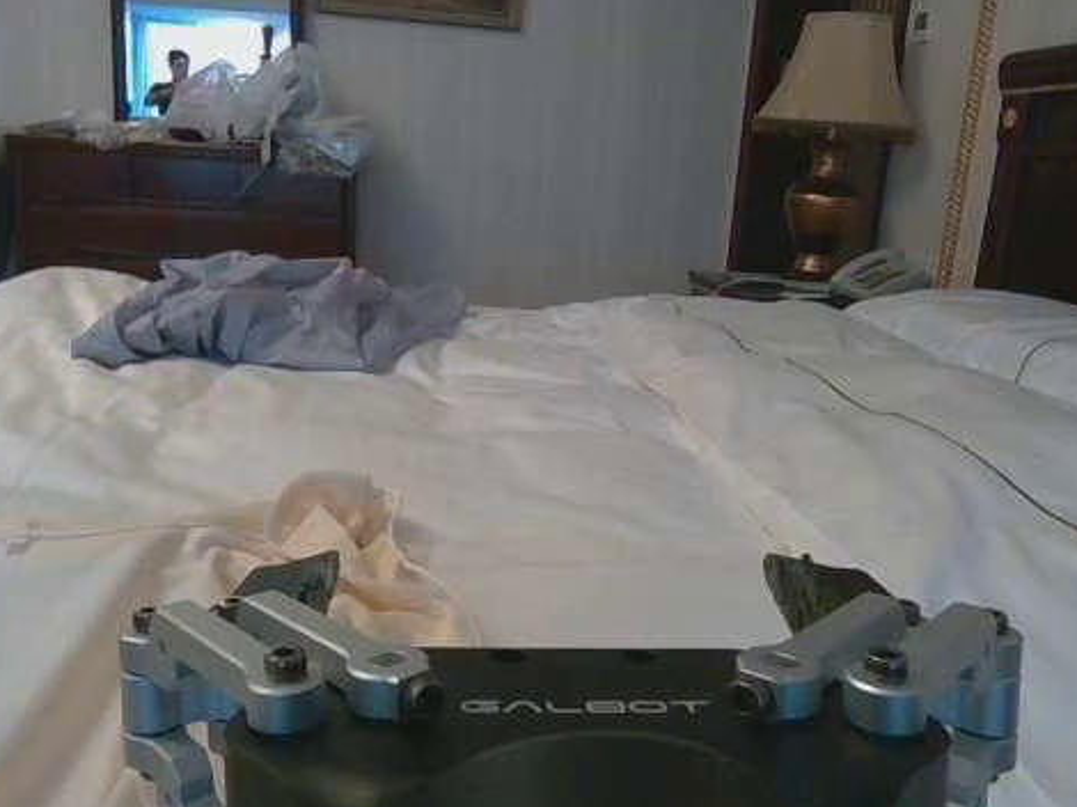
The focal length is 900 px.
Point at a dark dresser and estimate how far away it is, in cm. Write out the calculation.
Location: (131, 207)
Endpoints: (17, 203), (353, 214)
Apparent size = √((353 - 17)² + (214 - 203)²) = 336 px
True size ≈ 113.7 cm
Distance from the camera = focal length · true size / apparent size = 900 · 113.7 / 336 = 304.6 cm
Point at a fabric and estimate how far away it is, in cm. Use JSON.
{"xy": [262, 310], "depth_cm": 122.0}
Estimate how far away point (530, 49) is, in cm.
361.0
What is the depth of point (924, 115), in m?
2.456
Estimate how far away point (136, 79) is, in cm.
340.5
